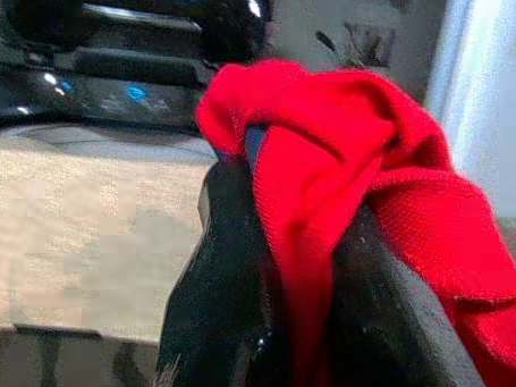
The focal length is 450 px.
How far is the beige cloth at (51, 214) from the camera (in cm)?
46.0
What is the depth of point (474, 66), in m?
0.38
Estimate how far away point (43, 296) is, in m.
0.46
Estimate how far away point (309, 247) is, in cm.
6.5
